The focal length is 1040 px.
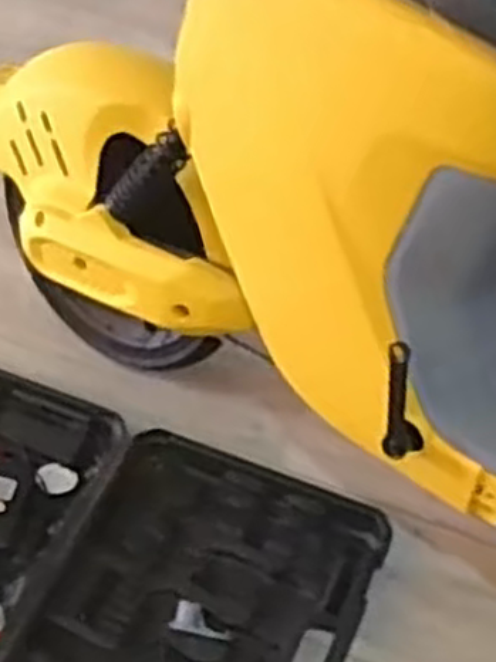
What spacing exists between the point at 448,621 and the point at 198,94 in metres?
0.609

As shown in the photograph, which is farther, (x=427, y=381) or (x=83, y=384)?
(x=83, y=384)

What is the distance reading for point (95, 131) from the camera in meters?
1.130

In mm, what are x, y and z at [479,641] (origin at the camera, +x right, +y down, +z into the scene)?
(241, 325, 1091)

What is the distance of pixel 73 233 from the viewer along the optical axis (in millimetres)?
1135

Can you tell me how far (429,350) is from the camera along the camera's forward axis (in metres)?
0.937

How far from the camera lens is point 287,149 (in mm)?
911

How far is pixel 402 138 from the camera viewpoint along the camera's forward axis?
850 mm

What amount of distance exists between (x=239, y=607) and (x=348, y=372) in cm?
33.3

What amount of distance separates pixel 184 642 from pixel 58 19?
1.163m

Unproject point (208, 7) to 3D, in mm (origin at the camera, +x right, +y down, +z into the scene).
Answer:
(-35, -274, 900)

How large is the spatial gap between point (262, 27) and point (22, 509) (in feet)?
1.991

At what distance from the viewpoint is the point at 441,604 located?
3.743 ft

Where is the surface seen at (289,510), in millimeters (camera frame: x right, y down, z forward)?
(47, 208, 1198)

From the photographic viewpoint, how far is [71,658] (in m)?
1.070

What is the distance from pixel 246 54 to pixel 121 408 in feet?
1.854

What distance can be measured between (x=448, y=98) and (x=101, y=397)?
661 millimetres

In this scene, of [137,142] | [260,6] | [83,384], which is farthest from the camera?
[83,384]

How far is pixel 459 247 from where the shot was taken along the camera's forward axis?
3.111ft

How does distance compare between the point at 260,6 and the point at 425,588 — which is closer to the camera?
the point at 260,6

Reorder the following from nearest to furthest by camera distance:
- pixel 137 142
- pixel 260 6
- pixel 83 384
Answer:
pixel 260 6 < pixel 137 142 < pixel 83 384

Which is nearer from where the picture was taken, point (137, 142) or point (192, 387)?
point (137, 142)

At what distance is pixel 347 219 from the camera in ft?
2.970
